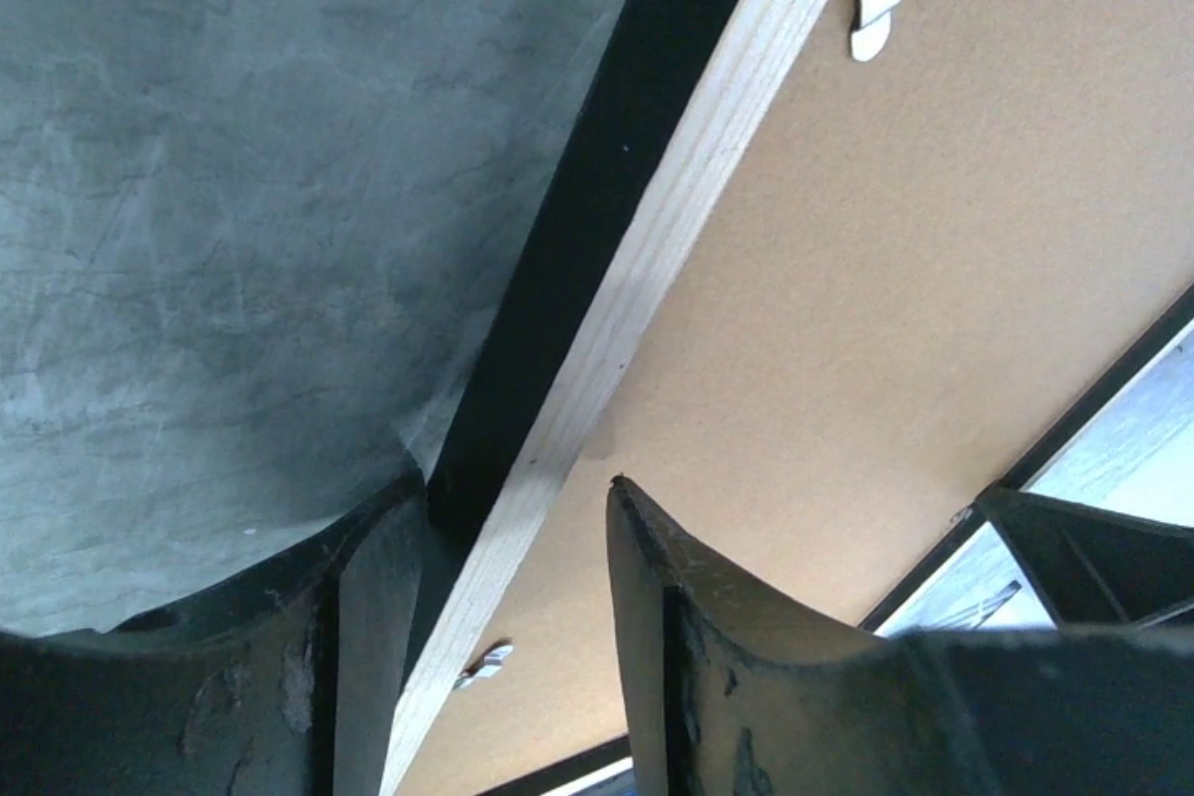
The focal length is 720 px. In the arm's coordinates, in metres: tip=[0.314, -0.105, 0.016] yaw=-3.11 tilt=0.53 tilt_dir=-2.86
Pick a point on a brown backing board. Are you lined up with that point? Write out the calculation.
Brown backing board: pixel (982, 203)
Spot straight below the gripper: (509, 486)
Error right in the image ≈ 0.134 m
Error up in the image ≈ 0.031 m
Image right, in the arm's axes = (cos(yaw), sin(yaw)) = (cos(-3.11), sin(-3.11)) = (-1.000, -0.032)
Image up, in the arm's axes = (-sin(yaw), cos(yaw)) = (0.032, -1.000)
Move = error right × image right + error up × image up = 0.134 × (-1.000, -0.032) + 0.031 × (0.032, -1.000) = (-0.133, -0.035) m
Target = tip + move = (0.314, -0.105) + (-0.133, -0.035) = (0.181, -0.140) m
Length of the move = √((-0.133)² + (-0.035)²) = 0.138 m
Lined up (within 0.02 m)? 0.138 ≥ 0.02, so no
